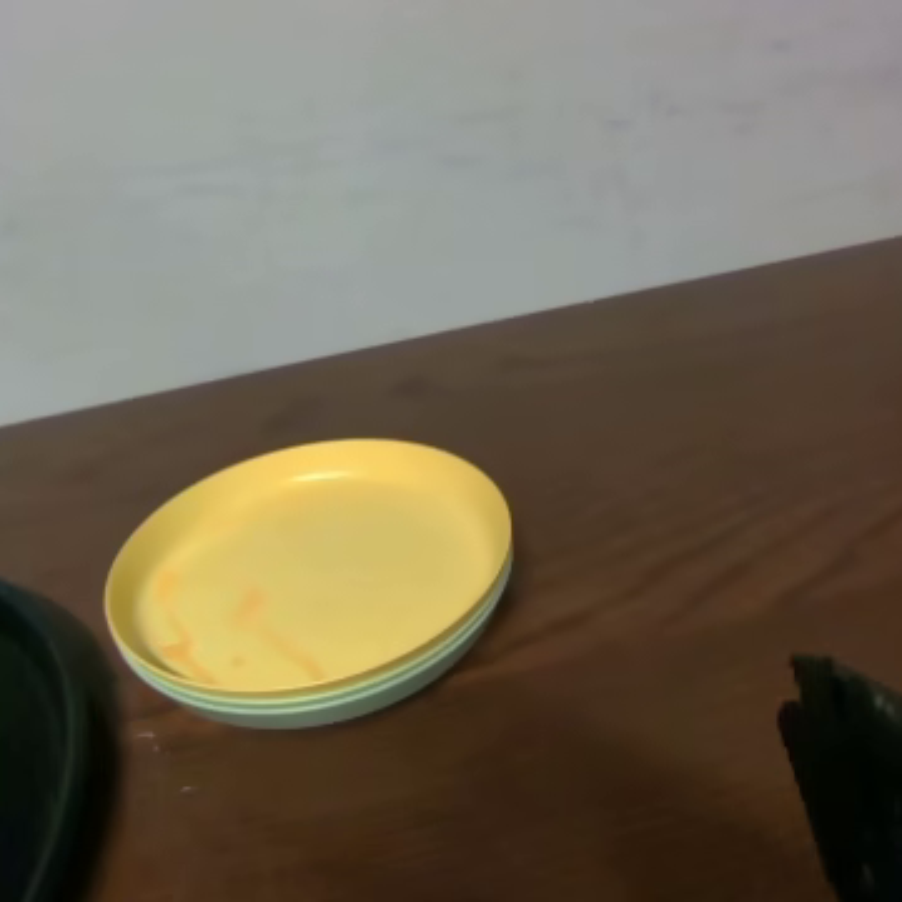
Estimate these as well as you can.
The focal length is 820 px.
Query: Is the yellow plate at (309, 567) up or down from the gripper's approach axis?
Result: Down.
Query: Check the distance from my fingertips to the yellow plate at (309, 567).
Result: 304 millimeters.
